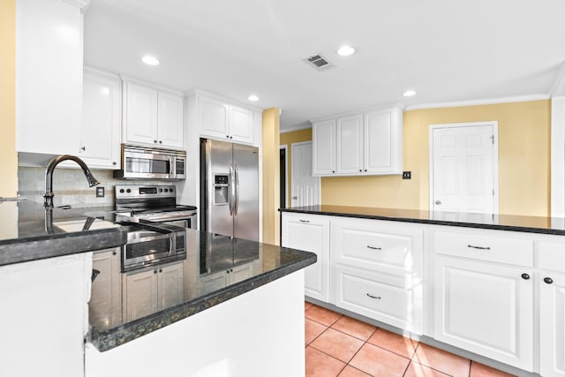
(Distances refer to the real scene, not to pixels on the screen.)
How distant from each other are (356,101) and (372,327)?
2742 mm

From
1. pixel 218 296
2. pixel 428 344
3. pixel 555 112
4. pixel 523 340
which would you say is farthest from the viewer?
pixel 555 112

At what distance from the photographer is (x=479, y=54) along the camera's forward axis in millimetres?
2363

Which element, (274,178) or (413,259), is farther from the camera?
(274,178)

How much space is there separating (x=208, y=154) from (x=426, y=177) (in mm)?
2972

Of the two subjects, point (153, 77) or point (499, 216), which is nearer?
point (499, 216)

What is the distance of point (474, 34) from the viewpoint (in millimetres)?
2057

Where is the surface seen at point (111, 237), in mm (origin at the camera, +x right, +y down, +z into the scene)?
(-268, 78, 429)

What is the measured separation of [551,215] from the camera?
321 cm

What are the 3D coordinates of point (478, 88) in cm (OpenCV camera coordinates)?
(227, -116, 317)

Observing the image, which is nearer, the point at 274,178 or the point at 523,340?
the point at 523,340

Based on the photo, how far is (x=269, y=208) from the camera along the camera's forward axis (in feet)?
12.9

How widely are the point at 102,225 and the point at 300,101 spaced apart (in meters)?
3.44

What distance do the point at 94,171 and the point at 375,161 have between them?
11.7 ft

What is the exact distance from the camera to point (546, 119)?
10.8ft

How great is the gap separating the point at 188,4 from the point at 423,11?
1519 mm

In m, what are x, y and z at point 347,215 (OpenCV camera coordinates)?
(0.55, 0.23, 2.30)

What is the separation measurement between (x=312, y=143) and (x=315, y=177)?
623 mm

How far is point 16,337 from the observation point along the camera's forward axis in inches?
15.3

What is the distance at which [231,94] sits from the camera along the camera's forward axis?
3344 mm

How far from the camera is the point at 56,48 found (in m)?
1.68

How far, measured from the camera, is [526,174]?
3.38 meters

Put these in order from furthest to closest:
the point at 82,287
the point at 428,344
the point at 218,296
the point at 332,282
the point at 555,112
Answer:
1. the point at 555,112
2. the point at 332,282
3. the point at 428,344
4. the point at 218,296
5. the point at 82,287
